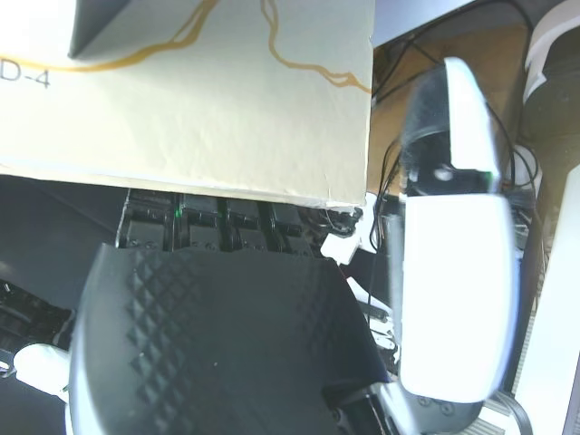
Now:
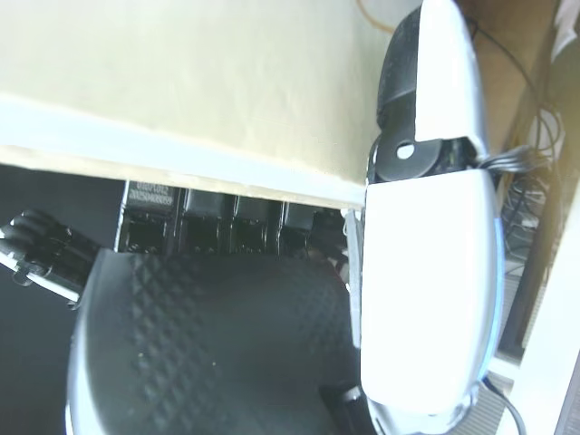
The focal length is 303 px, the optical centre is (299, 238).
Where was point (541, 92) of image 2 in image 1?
[515, 134]
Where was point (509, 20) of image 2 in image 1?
[480, 64]
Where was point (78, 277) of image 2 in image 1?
[11, 341]
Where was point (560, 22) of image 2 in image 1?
[530, 65]
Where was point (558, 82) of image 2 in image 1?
[531, 124]
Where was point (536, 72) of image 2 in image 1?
[508, 115]
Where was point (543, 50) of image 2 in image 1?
[514, 93]
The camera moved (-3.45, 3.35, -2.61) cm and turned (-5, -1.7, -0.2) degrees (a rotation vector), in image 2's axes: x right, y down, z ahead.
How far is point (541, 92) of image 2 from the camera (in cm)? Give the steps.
In image 1: (515, 134)
Lens distortion: too large to triangulate
Depth by eye ~ 56.7 cm
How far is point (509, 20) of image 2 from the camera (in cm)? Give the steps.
In image 1: (480, 64)
Lens distortion: too large to triangulate
Depth by eye ~ 59.9 cm
